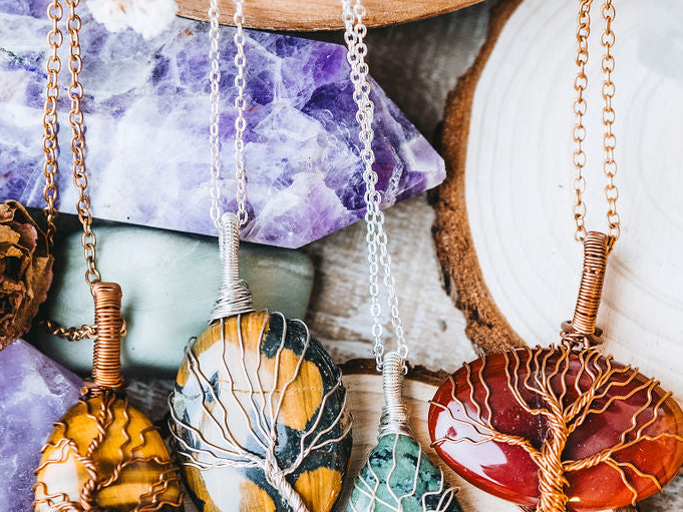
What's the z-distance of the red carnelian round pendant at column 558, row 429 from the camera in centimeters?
19.0cm

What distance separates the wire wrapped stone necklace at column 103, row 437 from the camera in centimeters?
19.0cm

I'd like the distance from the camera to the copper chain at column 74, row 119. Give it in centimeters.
19.9cm

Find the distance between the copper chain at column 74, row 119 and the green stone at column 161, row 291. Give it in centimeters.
3.0cm

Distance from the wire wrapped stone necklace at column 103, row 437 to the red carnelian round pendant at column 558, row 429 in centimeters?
6.8cm

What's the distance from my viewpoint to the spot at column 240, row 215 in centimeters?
19.9cm

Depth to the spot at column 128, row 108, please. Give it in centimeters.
20.2cm

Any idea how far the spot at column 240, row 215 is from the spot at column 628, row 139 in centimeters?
6.4cm

